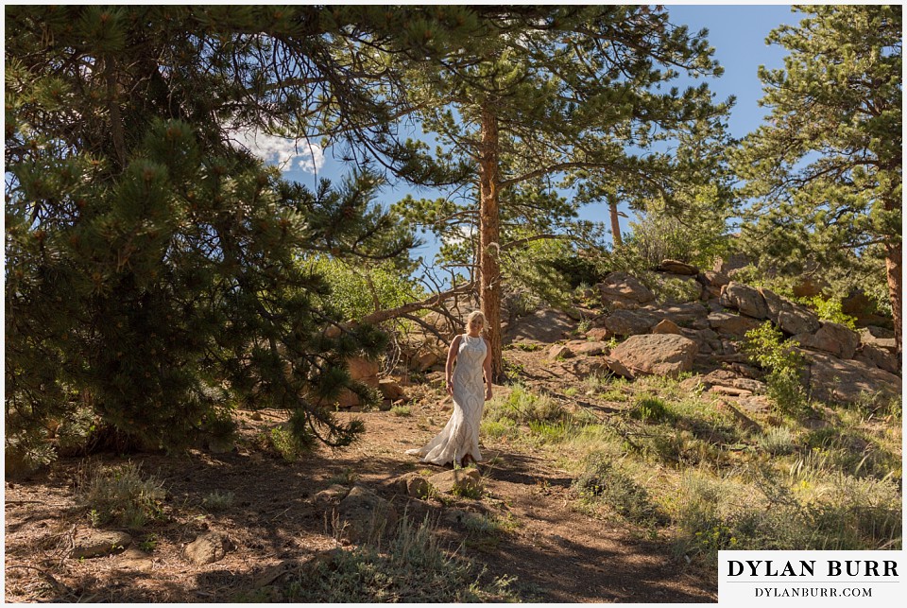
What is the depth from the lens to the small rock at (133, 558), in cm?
453.1
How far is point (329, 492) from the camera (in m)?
5.820
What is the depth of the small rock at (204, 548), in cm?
464.8
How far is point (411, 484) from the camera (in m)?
6.160
